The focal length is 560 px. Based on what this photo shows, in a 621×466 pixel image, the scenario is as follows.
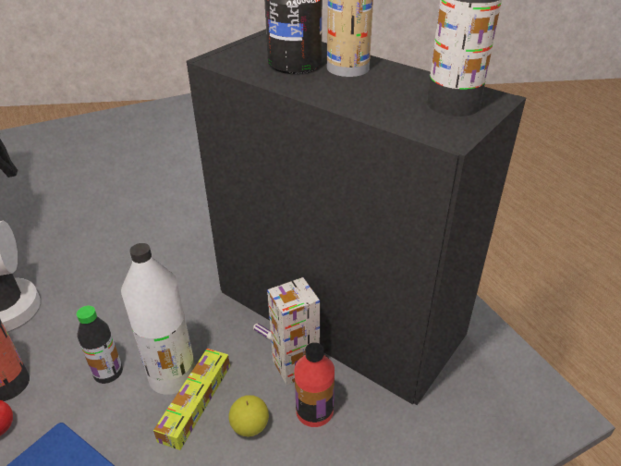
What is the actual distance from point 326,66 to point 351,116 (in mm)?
178

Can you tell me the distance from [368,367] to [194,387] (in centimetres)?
31.6

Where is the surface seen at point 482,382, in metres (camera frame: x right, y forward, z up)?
(0.326, 1.038, -0.282)

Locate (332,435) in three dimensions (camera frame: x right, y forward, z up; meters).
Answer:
(0.038, 0.958, -0.348)

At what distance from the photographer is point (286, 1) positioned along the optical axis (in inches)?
31.59

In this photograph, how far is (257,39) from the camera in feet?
3.26

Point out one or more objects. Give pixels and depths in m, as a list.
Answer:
- box (292,324): 0.945 m

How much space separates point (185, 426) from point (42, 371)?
33.4 centimetres

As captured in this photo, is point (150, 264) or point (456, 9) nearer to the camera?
point (456, 9)

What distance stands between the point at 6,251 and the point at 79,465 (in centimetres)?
44.2

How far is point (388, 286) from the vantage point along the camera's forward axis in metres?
0.88

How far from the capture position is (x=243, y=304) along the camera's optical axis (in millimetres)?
1200

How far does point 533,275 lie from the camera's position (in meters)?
2.54

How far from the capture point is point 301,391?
3.013 feet

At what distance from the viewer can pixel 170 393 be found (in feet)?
3.37

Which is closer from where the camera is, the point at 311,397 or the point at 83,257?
the point at 311,397

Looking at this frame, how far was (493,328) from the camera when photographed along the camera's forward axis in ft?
3.74

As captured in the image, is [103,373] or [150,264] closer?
[150,264]
